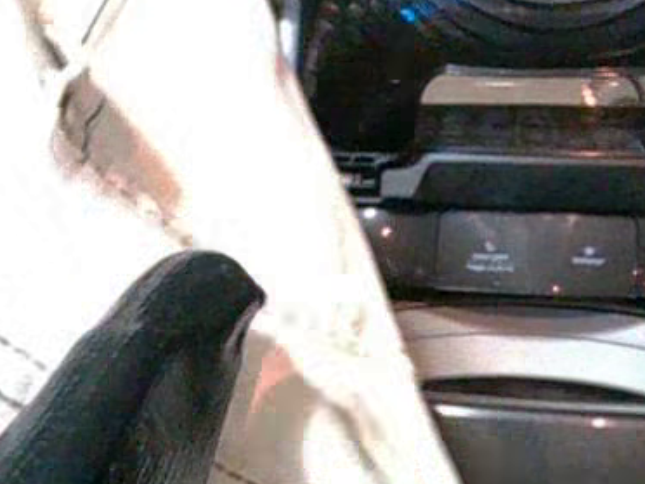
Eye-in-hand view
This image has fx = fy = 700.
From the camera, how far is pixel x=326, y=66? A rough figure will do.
63 cm

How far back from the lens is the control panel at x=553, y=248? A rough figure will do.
60 cm

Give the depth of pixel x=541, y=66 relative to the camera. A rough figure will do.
57 cm

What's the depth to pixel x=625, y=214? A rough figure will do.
58 cm

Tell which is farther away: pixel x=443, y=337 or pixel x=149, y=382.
Pixel x=443, y=337

